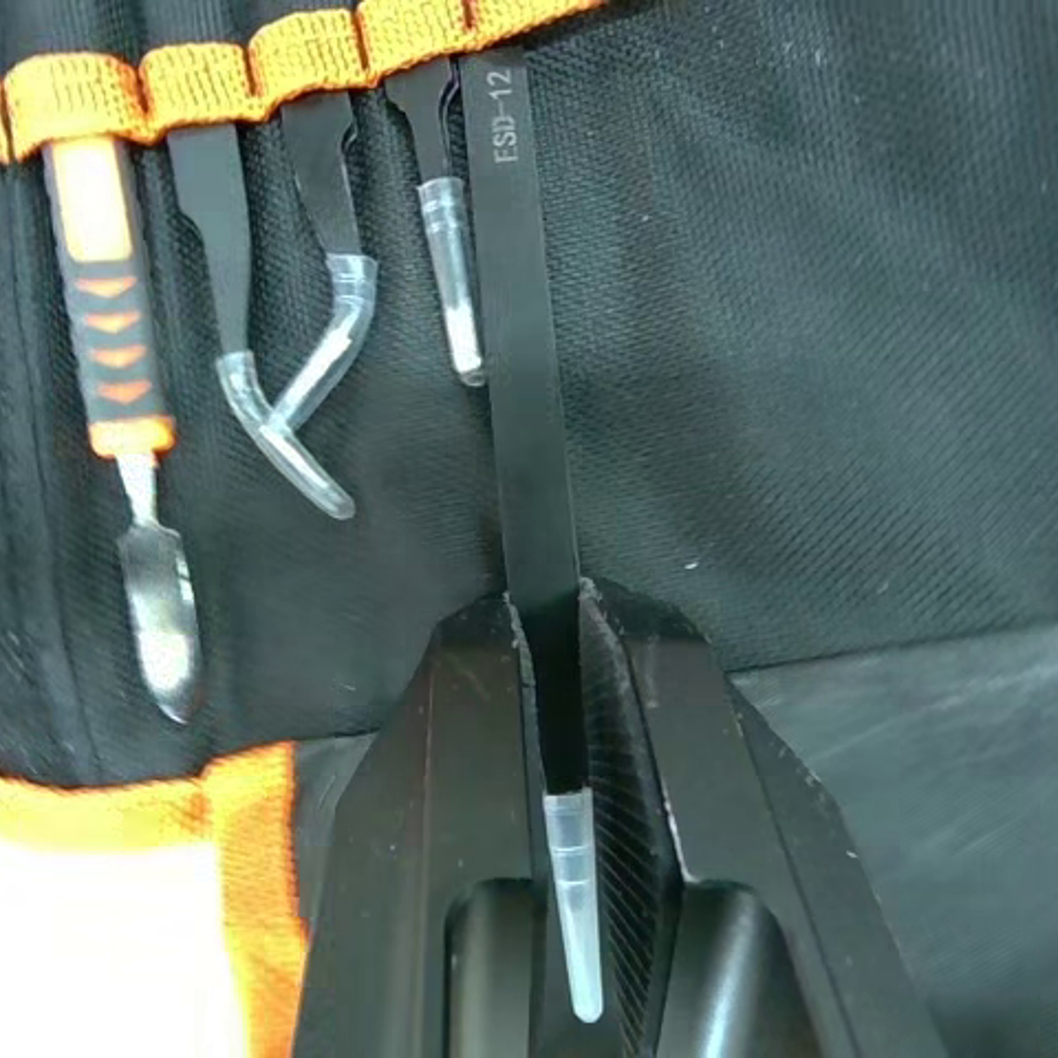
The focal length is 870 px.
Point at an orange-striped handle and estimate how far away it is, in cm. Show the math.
Position in the image: (87, 170)
Endpoints: (83, 140), (134, 453)
Size in the image = sqrt((134 - 83)**2 + (453 - 140)**2) = 317 px
Actual size ~ 3.8 cm
Depth = focal length * actual size / size in the image = 870 * 3.8 / 317 = 10.4 cm
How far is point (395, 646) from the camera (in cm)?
10.9
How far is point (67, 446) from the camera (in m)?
0.107
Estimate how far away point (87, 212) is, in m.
0.104
